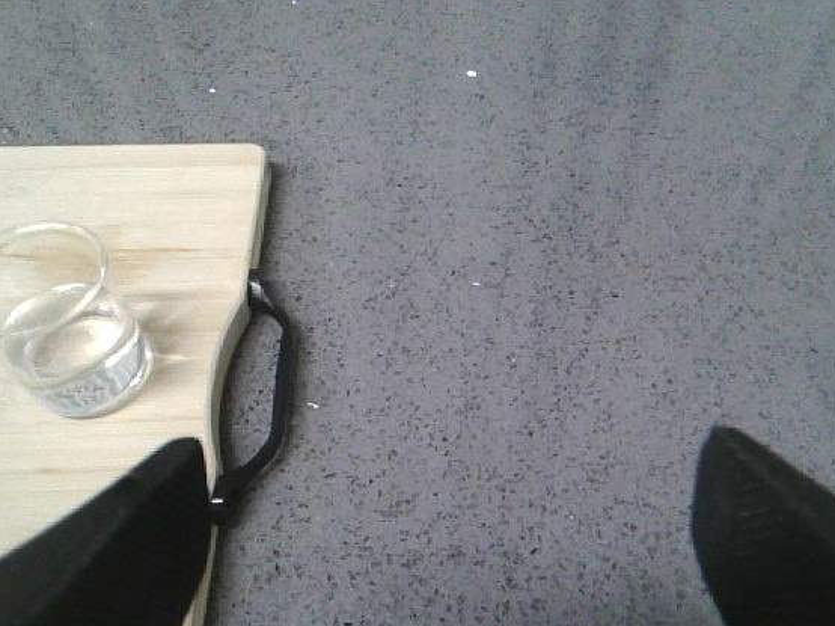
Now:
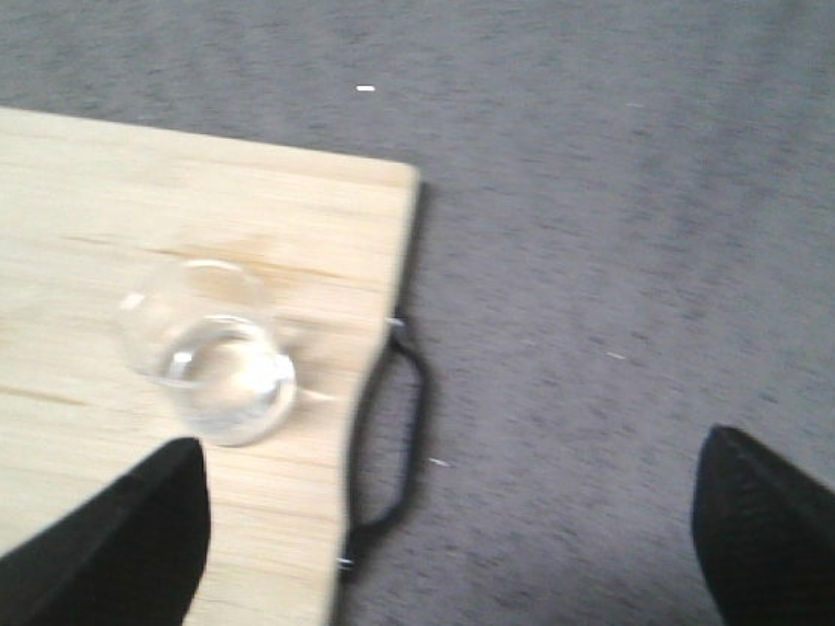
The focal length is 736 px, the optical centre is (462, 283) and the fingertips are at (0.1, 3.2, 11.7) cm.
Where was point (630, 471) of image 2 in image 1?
[498, 376]
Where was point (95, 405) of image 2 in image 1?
out of view
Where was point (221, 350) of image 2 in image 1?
[73, 327]
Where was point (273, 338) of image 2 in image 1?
[127, 313]
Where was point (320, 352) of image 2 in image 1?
[176, 318]
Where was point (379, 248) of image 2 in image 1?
[231, 219]
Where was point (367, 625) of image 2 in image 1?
[250, 562]
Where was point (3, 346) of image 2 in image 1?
out of view
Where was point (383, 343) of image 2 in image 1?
[240, 300]
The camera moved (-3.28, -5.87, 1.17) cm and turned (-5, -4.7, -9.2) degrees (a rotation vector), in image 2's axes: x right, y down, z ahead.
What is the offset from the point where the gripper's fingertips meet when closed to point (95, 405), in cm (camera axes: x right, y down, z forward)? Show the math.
Same point in image 1: out of view, so can't triangulate
Depth ≈ 29.1 cm
Right of the camera ≈ -14.3 cm
Down from the camera ≈ 4.7 cm
Offset = (right, down, depth) − fingertips = (-14.3, 4.7, 29.1) − (0.1, 3.2, 11.7) = (-14.4, 1.5, 17.4) cm
Would the fingertips close on that exact spot? no
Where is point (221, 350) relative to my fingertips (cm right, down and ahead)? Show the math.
Same point in image 1: (73, 327)
Lens distortion: small
Without the rotation = (73, 327) rotated by (5, 4.7, 9.2) degrees = (149, 207)
Disparity in y = 207 − 350 = -143 px
Pixels from centre = 207 − 283 = -76 px
Depth = (focal length × move down − pixels from centre × move ahead) ÷ disparity = (736 × (-5.87) − (-76) × 1.17) ÷ (-143) = (-4320.32 − (-88.92)) ÷ (-143) = -4231.4 ÷ (-143) = 29.6 cm
Right of the camera = (x − centre x) × depth ÷ focal length = (221 − 462) × 29.6 ÷ 736 = -9.7 cm
Down from the camera = (y − centre y) × depth ÷ focal length = (350 − 283) × 29.6 ÷ 736 = 2.7 cm
Offset = (right, down, depth) − fingertips = (-9.7, 2.7, 29.6) − (0.1, 3.2, 11.7) = (-9.8, -0.5, 17.9) cm
Would the fingertips close on that exact spot? no
